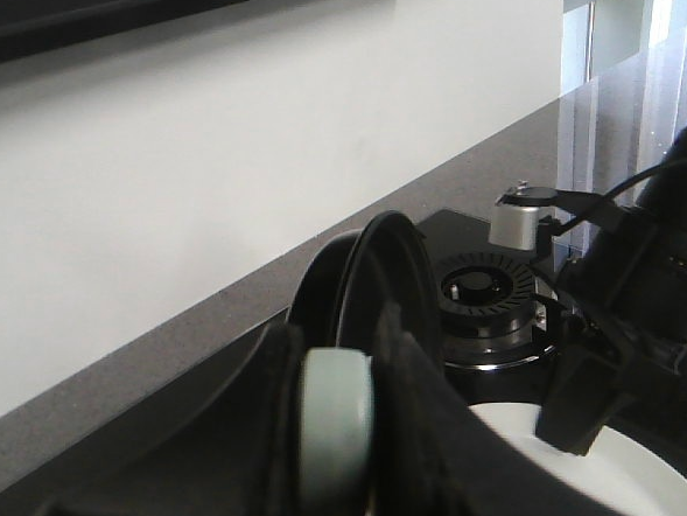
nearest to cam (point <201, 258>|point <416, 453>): Point <416, 453>
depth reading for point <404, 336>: 11 centimetres
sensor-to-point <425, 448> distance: 8 centimetres
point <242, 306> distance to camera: 66 centimetres
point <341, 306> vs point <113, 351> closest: Point <341, 306>
